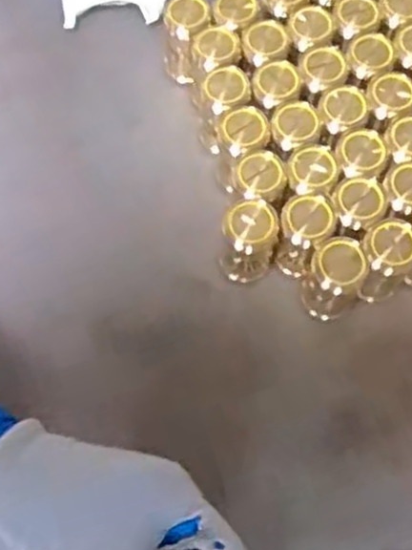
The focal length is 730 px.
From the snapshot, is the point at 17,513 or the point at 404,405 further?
the point at 404,405

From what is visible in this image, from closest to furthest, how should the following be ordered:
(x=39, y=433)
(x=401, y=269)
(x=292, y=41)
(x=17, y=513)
1. (x=17, y=513)
2. (x=39, y=433)
3. (x=401, y=269)
4. (x=292, y=41)

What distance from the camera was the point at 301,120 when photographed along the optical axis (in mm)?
440

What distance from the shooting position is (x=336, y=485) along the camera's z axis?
17.40 inches

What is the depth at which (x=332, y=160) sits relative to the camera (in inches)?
16.82

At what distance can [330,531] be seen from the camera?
16.99 inches

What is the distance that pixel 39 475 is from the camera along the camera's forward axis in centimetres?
28.8

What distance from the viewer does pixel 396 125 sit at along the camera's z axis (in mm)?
440

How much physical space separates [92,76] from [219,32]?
0.121m

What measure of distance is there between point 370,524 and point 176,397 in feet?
0.438

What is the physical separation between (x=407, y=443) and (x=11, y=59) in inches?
15.17

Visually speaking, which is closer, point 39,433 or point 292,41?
point 39,433

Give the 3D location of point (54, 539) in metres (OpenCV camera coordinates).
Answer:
(-0.054, 0.093, 0.269)

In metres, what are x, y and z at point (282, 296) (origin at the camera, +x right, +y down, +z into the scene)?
(0.049, 0.013, 0.469)

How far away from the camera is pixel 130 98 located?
20.57 inches

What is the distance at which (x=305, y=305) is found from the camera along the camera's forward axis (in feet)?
1.533

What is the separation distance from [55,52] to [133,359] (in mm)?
240

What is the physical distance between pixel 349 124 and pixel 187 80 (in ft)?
0.439

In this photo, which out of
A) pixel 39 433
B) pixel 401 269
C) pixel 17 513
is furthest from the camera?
pixel 401 269

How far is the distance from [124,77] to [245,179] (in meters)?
0.157

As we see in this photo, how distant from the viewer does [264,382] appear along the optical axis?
465mm

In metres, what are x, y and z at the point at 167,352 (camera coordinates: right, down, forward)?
(-0.024, 0.048, 0.469)
